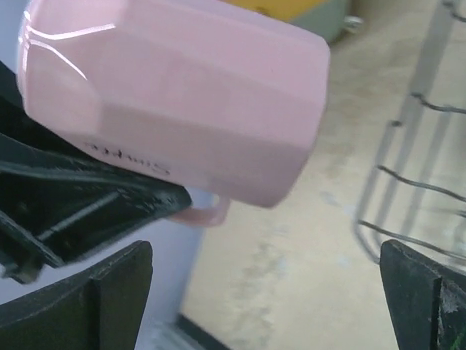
Horizontally, the pink cup at (177,87) is offset from the gripper to the left.
Looking down the gripper's axis, the fingertips are behind the pink cup at (177,87) by forty-one millimetres.
